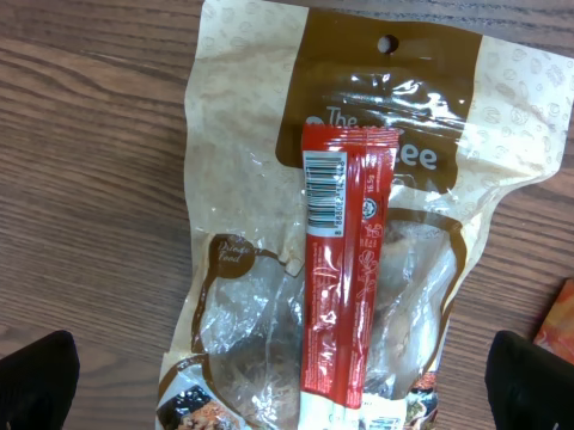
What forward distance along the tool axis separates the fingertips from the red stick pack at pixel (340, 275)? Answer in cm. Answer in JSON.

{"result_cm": 5.8}

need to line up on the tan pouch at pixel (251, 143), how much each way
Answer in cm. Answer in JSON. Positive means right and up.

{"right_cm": -0.9, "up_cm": 3.0}

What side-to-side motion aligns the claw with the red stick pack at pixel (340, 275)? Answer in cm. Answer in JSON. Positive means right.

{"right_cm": 2.6}

